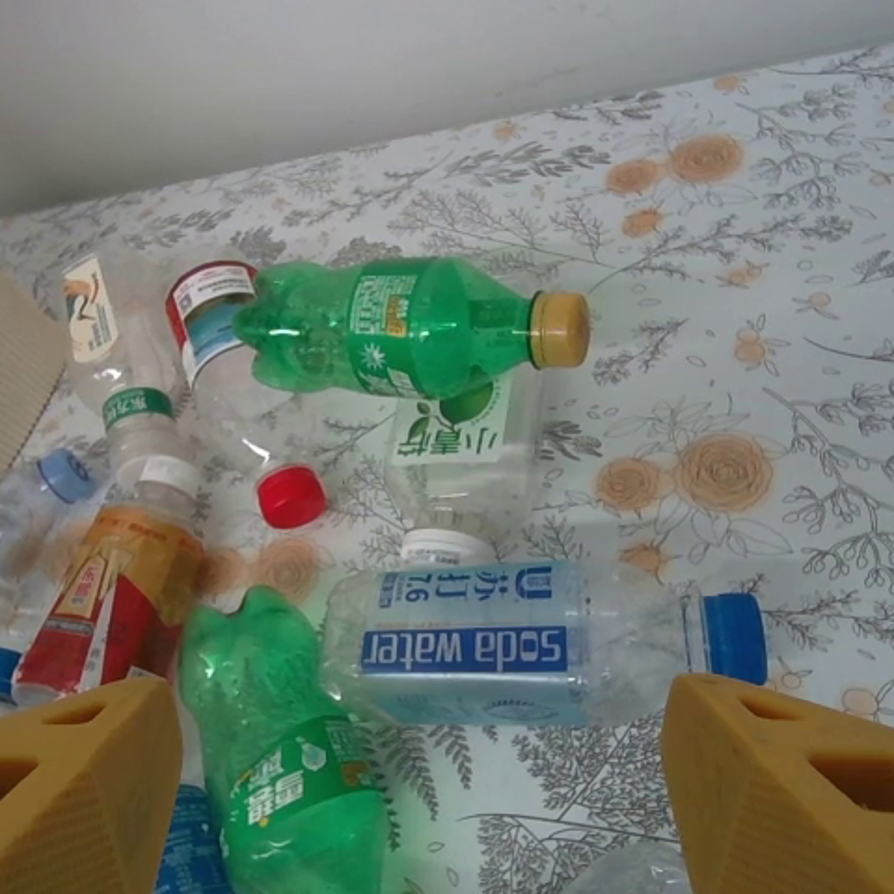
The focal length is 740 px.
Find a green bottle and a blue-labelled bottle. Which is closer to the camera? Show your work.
Green bottle: pixel (401, 326), depth ≈ 29.8 cm
Blue-labelled bottle: pixel (554, 643), depth ≈ 25.2 cm
Compare the depths: 25.2 < 29.8
Closer: blue-labelled bottle
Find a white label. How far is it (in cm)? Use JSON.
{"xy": [90, 311], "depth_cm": 44.1}
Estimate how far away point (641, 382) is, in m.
0.36
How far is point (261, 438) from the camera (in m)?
0.41
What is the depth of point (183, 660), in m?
0.31
